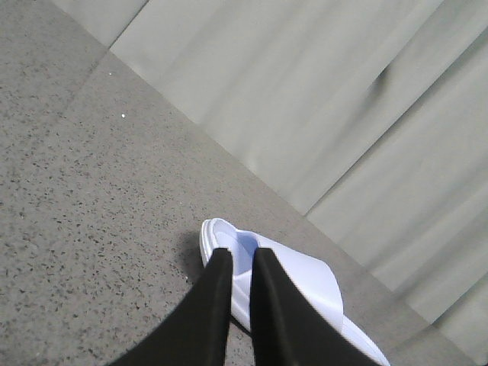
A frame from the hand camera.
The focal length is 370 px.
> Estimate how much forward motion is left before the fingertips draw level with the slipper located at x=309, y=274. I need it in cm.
Estimated 16.9 cm.
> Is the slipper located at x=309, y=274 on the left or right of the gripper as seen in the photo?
Hmm, right.
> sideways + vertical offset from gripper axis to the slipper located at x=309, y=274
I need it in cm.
Move 5.7 cm right and 12.4 cm down.
